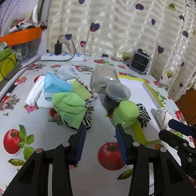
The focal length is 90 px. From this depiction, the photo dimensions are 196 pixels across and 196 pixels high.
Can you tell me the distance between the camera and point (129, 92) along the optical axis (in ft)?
0.798

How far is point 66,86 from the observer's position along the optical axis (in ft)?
0.761

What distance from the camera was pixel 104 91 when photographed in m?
0.299

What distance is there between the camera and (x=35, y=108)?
216 millimetres

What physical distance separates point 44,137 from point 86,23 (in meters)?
0.604

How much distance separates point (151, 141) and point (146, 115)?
8.3 cm

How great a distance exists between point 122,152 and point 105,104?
0.188 m

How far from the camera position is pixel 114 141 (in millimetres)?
194

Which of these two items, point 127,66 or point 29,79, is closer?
point 29,79

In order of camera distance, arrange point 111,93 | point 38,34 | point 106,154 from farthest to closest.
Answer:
point 38,34, point 111,93, point 106,154

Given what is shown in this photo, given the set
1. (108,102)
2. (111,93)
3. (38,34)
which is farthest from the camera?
(38,34)

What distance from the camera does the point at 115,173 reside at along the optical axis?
0.451ft

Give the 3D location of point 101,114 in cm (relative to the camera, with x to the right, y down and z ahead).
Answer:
(0.9, 4.5, 24.6)

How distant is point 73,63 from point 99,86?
258mm

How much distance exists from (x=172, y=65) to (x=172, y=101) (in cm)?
41.4

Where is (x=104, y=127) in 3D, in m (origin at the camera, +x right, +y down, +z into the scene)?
(0.015, 0.072, 0.219)

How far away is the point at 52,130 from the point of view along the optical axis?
0.185m

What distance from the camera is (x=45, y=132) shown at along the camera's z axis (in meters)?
0.176

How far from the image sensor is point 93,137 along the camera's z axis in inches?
7.68

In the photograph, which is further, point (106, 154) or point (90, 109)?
point (90, 109)

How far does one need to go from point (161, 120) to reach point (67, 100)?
0.908 ft

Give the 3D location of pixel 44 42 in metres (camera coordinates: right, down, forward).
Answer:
(-0.376, -0.397, 0.488)
